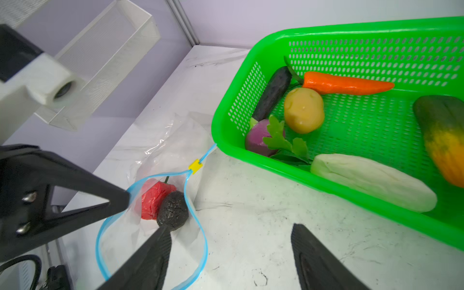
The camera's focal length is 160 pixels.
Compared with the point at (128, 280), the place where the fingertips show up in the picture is higher.
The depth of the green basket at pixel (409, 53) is 24.4 centimeters.
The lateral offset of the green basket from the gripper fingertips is 27.6 centimeters right.
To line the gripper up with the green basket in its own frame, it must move 8.6 centimeters up.
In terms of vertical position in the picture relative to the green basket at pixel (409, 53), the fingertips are further down.
